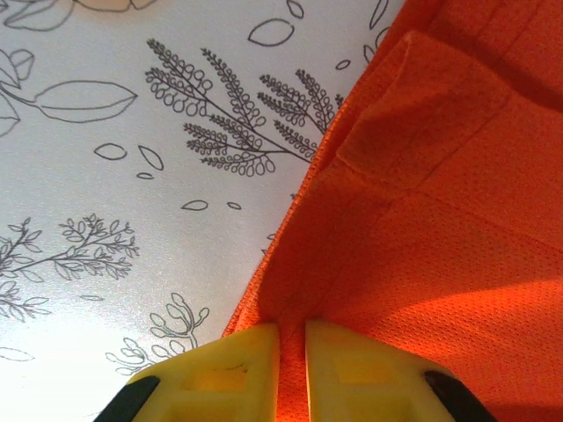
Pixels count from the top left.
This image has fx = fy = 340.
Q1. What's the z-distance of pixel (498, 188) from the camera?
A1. 7.7 cm

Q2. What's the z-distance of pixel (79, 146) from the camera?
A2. 7.4 cm

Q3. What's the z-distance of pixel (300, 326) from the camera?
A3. 8.8 cm

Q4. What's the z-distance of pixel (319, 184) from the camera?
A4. 7.6 cm

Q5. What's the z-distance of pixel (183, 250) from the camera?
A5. 8.4 cm

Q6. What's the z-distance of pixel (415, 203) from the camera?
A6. 7.7 cm

